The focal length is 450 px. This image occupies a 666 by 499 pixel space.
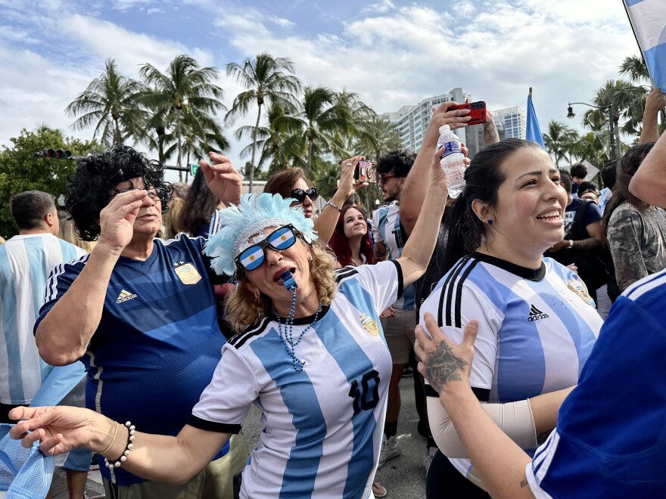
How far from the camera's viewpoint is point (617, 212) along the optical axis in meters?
3.25

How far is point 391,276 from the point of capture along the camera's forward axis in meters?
2.26

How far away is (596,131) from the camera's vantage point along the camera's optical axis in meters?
43.0

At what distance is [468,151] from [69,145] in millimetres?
37072

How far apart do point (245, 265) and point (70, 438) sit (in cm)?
82

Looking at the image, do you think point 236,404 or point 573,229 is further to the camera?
point 573,229

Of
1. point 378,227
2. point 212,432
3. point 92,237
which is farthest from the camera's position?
point 378,227

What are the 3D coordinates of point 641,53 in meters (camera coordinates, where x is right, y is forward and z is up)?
(1.69, 2.46, 1.07)

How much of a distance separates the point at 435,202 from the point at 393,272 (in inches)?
18.2

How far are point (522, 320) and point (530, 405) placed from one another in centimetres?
29

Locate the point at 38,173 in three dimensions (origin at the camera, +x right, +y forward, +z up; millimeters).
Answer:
(-20947, 32094, 5419)

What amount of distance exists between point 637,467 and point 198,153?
3611 cm

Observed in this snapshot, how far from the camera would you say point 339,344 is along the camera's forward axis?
72.1 inches

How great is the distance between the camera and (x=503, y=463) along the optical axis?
111 centimetres

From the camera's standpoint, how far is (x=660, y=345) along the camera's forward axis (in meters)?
0.77

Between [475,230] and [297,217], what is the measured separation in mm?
822

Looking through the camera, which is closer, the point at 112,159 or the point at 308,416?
the point at 308,416

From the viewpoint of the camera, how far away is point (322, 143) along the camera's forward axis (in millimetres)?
30625

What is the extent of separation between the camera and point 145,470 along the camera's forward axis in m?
1.51

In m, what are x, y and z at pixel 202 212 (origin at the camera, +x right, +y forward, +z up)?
(-1.07, 3.69, 0.31)

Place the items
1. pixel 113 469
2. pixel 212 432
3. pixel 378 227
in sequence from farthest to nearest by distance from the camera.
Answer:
1. pixel 378 227
2. pixel 113 469
3. pixel 212 432

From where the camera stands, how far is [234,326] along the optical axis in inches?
75.6

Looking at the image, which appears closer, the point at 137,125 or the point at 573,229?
the point at 573,229
